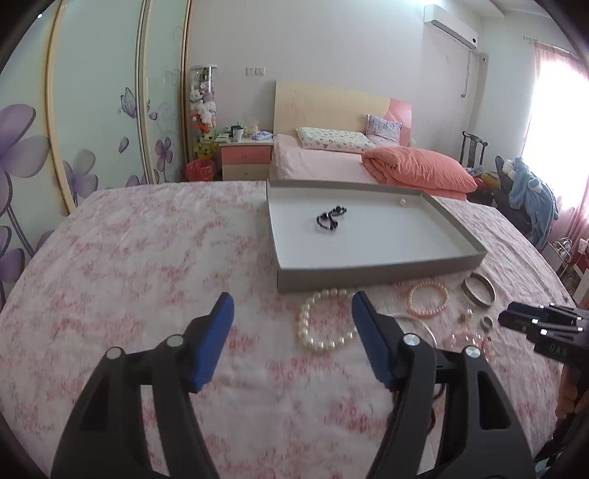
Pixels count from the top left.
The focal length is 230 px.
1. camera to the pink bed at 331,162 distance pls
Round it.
Around 149 centimeters.
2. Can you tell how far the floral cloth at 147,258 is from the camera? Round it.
Around 24 centimeters.
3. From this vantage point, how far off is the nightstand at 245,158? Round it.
The nightstand at 245,158 sits about 183 centimeters away.
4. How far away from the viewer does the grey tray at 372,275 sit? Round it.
About 22 centimeters from the camera.
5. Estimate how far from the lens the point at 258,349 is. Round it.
The camera is 17 centimeters from the point at 258,349.
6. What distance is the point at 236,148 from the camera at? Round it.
It's roughly 176 centimeters from the lens.
